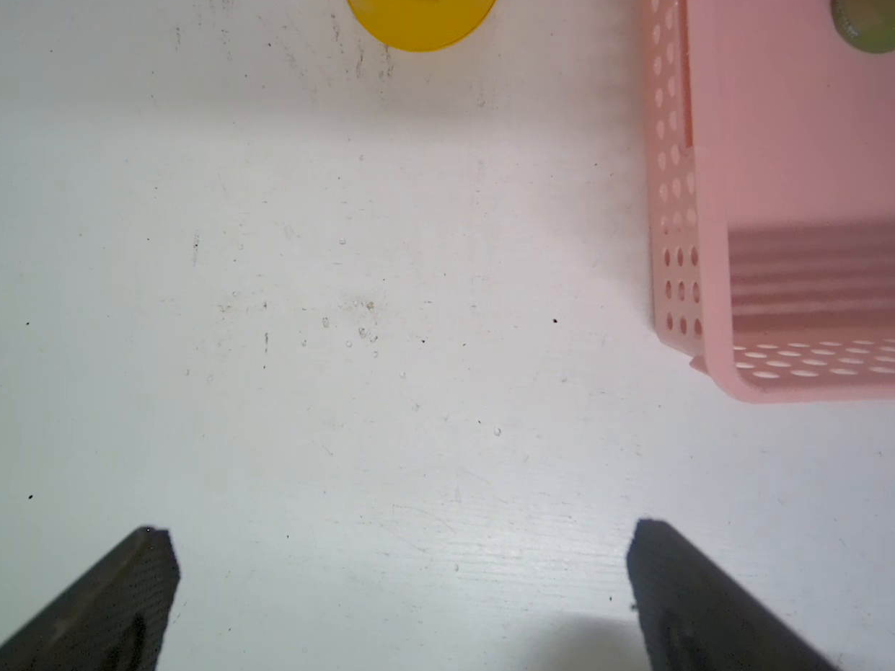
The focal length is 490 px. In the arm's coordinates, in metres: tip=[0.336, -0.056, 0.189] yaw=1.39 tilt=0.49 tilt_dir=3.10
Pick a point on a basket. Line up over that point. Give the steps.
Basket: at (875, 258)
Spot straight below the gripper: (429, 371)
Gap right in the image ≈ 0.234 m
Gap up in the image ≈ 0.057 m
Image right, in the arm's axes = (cos(yaw), sin(yaw)) = (cos(1.39), sin(1.39)) = (0.180, 0.984)
Image up, in the arm's axes = (-sin(yaw), cos(yaw)) = (-0.984, 0.180)
Move = gap right · image right + gap up · image up = 0.234 · (0.180, 0.984) + 0.057 · (-0.984, 0.180) = (-0.014, 0.241) m
Goal = tip + move = (0.336, -0.056) + (-0.014, 0.241) = (0.322, 0.185) m
Length of the move = √((-0.014)² + 0.241²) = 0.241 m
Lined up already (within 0.02 m)? 0.241 ≥ 0.02, so no
